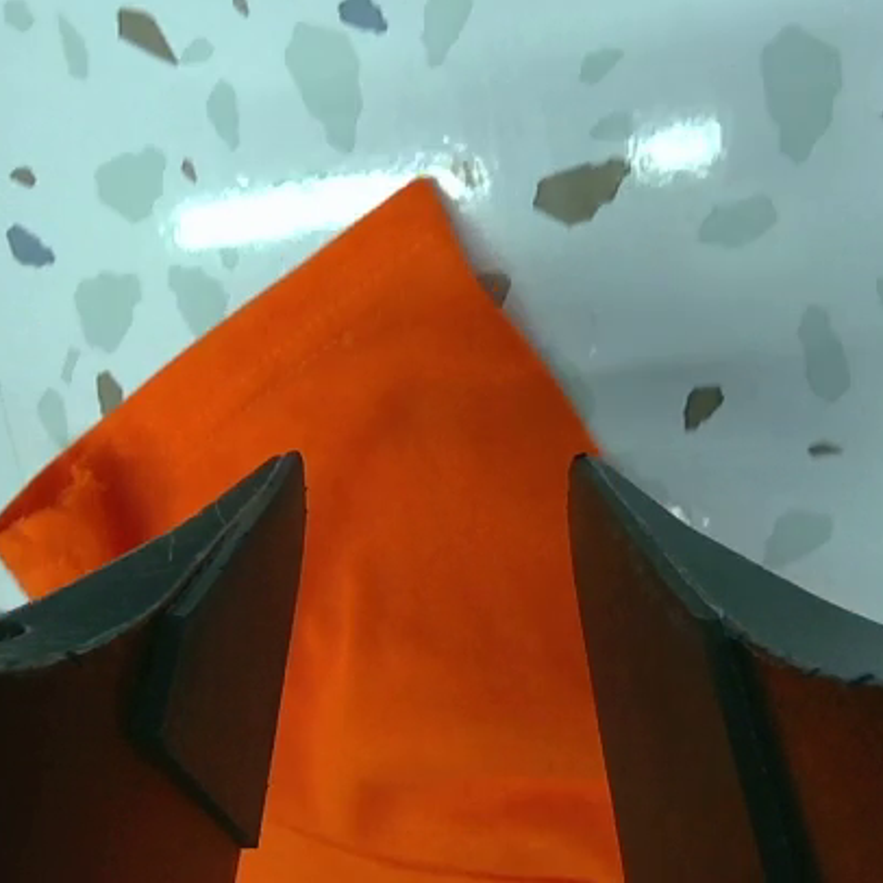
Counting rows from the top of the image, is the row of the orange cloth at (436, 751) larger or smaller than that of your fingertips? The row number is larger for the orange cloth at (436, 751).
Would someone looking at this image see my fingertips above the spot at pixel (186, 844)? Yes.
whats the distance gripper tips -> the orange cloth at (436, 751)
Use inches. Looks like 3.2 inches.
